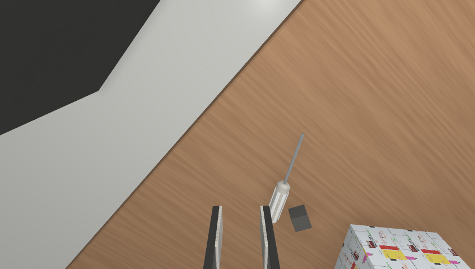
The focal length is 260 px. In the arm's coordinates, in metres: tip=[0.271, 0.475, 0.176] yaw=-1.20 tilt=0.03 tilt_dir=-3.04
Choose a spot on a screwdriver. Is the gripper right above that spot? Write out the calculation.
Screwdriver: at (282, 190)
Going straight down, the gripper lands at: (241, 131)
Offset right in the picture ≈ 0.047 m
Offset up in the picture ≈ -0.067 m
Picture right, in the arm's axes = (cos(yaw), sin(yaw)) = (cos(-1.20), sin(-1.20)) = (0.362, -0.932)
Picture up, in the arm's axes = (-sin(yaw), cos(yaw)) = (0.932, 0.362)
Move = offset right × picture right + offset up × picture up = 0.047 × (0.362, -0.932) + (-0.067) × (0.932, 0.362) = (-0.045, -0.068) m
Goal = tip + move = (0.271, 0.475) + (-0.045, -0.068) = (0.226, 0.407) m
Distance to move = √((-0.045)² + (-0.068)²) = 0.082 m
Lined up (within 0.02 m)? 0.082 ≥ 0.02, so no
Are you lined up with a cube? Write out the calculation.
Cube: at (299, 218)
Going straight down, the gripper lands at: (241, 131)
Offset right in the picture ≈ 0.069 m
Offset up in the picture ≈ -0.103 m
Picture right, in the arm's axes = (cos(yaw), sin(yaw)) = (cos(-1.20), sin(-1.20)) = (0.362, -0.932)
Picture up, in the arm's axes = (-sin(yaw), cos(yaw)) = (0.932, 0.362)
Move = offset right × picture right + offset up × picture up = 0.069 × (0.362, -0.932) + (-0.103) × (0.932, 0.362) = (-0.071, -0.102) m
Goal = tip + move = (0.271, 0.475) + (-0.071, -0.102) = (0.200, 0.373) m
Distance to move = √((-0.071)² + (-0.102)²) = 0.124 m
Lined up (within 0.02 m)? 0.124 ≥ 0.02, so no
